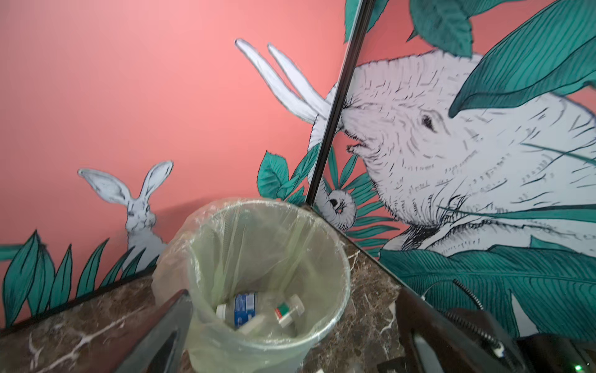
Guess how far the spot at pixel 438,158 is from the lens.
(A) 24.4 in
(B) 13.7 in
=> (A) 24.4 in
Distance of the spot at pixel 416,43 from the lens?
(A) 23.8 in
(B) 11.8 in
=> (A) 23.8 in
Find the real distance, not the image one, between the spot at pixel 416,43 and the spot at pixel 155,147.
(A) 121.7 in
(B) 247.9 in
(C) 29.4 in
(D) 59.8 in
=> (C) 29.4 in
Can you measure the spot at pixel 487,314 to the spot at pixel 421,87?
(A) 47.4 in
(B) 21.7 in
(C) 9.9 in
=> (B) 21.7 in
How far is the spot at pixel 155,147 from where the picture was taken?
(A) 68.6 in
(B) 18.7 in
(C) 44.5 in
(D) 28.9 in
=> (B) 18.7 in
Any idea how far the spot at pixel 438,158 is from the spot at pixel 155,149?
(A) 19.8 in
(B) 13.1 in
(C) 29.9 in
(D) 8.7 in
=> (C) 29.9 in
Would you say the spot at pixel 155,149 or the spot at pixel 421,87 is farther from the camera?
(A) the spot at pixel 155,149
(B) the spot at pixel 421,87
=> (B) the spot at pixel 421,87
Pick the nearer of the spot at pixel 487,314 and the spot at pixel 364,244.
(A) the spot at pixel 364,244
(B) the spot at pixel 487,314
=> (B) the spot at pixel 487,314
